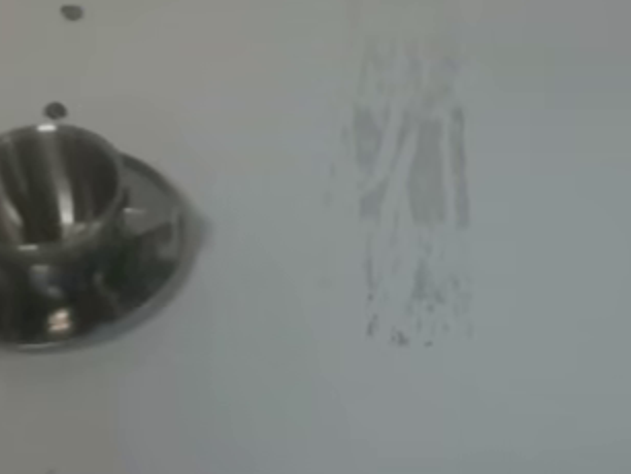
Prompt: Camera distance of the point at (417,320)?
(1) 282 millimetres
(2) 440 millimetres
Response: 2

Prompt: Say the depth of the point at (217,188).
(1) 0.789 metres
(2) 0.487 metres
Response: 2

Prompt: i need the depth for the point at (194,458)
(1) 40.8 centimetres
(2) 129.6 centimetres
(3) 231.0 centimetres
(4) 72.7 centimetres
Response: 1

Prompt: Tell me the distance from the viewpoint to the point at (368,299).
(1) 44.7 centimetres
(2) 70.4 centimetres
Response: 1

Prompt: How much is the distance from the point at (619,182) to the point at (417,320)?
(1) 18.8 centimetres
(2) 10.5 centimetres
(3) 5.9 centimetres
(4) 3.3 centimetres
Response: 2

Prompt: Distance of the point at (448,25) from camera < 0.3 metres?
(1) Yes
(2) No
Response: 2

